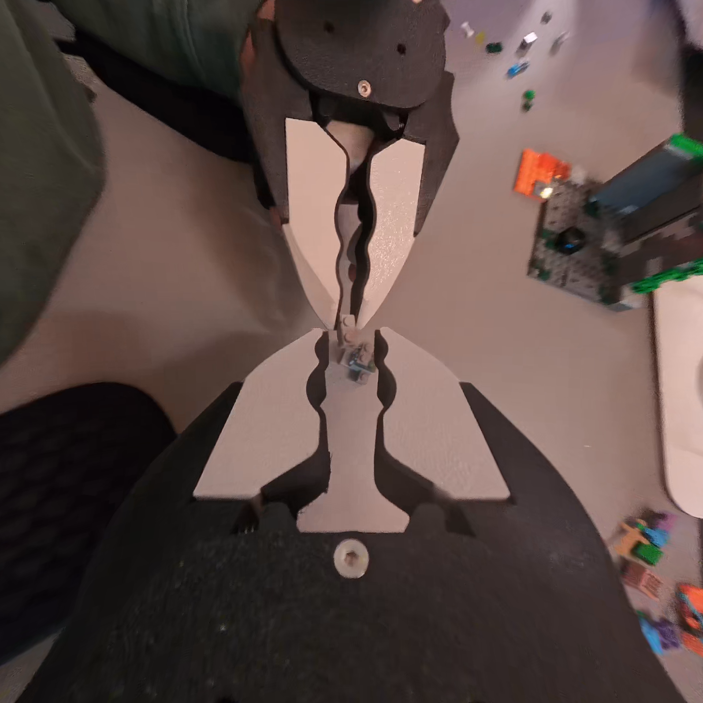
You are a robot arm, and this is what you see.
Question: For this image, determine the depth of pixel (587, 70).
A) 13 inches
B) 18 inches
Answer: A

Question: is the camera less than 0.9 inches away from pixel (163, 520)
A) Yes
B) No
Answer: B

Question: Tell me the distance from the camera to pixel (311, 374).
A) 8 inches
B) 40 inches
C) 4 inches
D) 18 inches
Answer: C

Question: camera to pixel (439, 54) distance pls
A) 10 inches
B) 5 inches
Answer: B

